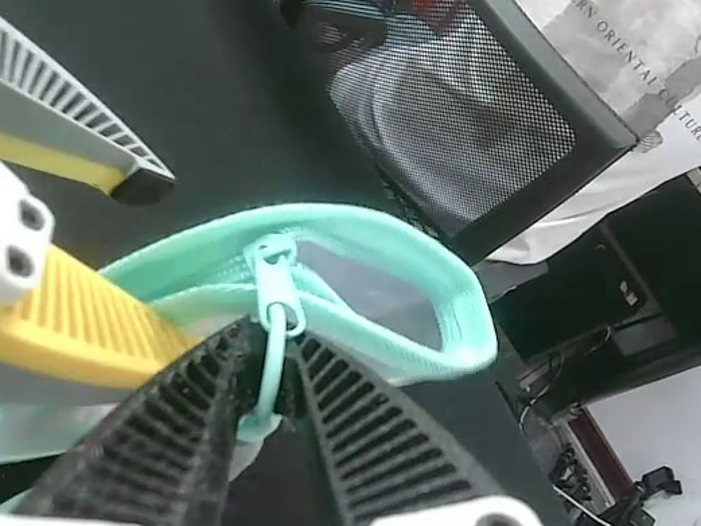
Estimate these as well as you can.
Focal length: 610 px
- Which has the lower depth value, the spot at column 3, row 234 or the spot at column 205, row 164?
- The spot at column 3, row 234.
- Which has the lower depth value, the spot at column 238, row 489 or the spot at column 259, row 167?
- The spot at column 238, row 489.
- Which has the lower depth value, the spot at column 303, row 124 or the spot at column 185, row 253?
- The spot at column 185, row 253.
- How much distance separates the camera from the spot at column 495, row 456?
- 465 mm.
